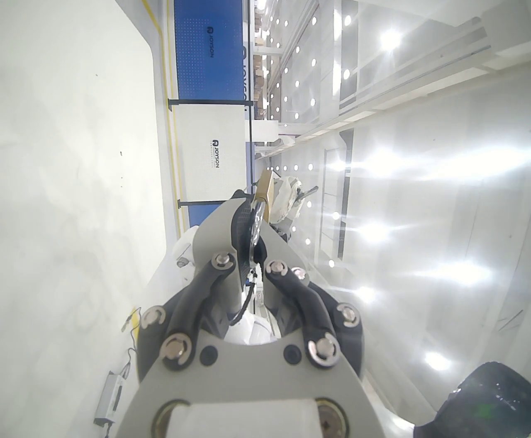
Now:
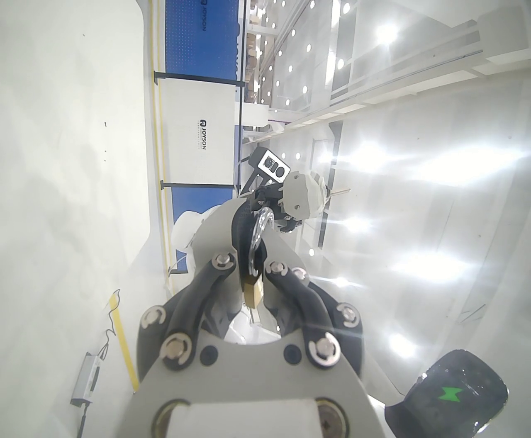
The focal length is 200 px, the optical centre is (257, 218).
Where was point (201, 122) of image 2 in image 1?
[214, 142]
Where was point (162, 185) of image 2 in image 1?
[179, 204]
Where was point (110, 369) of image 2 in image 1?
[132, 388]
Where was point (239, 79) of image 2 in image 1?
[248, 99]
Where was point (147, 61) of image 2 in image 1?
[161, 90]
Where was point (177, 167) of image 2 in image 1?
[193, 186]
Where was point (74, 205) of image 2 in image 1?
[93, 230]
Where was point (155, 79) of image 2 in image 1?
[169, 105]
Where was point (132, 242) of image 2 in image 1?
[149, 262]
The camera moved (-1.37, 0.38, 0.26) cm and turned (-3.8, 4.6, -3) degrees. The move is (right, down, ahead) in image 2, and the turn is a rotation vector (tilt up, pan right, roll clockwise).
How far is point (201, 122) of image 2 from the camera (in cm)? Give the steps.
In image 1: (214, 142)
Lens distortion: small
Corrected for the turn = (214, 142) rotated by (3.8, -4.6, 3) degrees = (200, 122)
Shift in x = 200 - 201 = -1 px, too small to triangulate
Depth by eye ~ 277.4 cm
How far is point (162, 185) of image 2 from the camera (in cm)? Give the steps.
In image 1: (179, 204)
Lens distortion: small
Corrected for the turn = (179, 204) rotated by (3.8, -4.6, 3) degrees = (160, 185)
Shift in x = 160 - 162 = -2 px, too small to triangulate
Depth by eye ~ 294.9 cm
